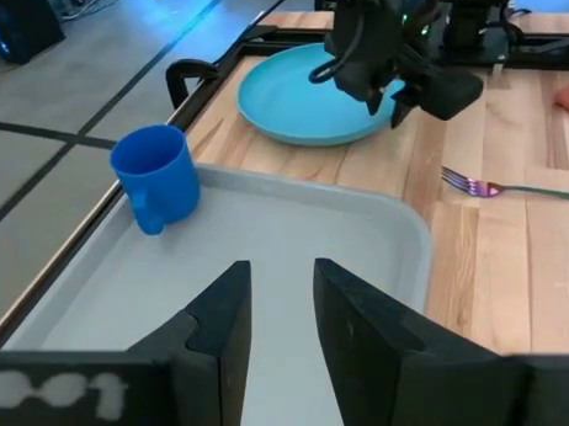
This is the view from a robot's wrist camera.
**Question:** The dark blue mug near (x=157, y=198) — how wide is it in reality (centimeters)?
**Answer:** 8.1cm

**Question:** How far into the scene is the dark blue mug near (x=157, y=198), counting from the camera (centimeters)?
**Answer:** 44.9cm

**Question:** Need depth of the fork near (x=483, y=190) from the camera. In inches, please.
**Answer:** 17.9in

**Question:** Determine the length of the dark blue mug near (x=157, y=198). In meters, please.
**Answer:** 0.119m

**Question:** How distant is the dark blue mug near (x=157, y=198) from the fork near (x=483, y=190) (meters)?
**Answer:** 0.372m

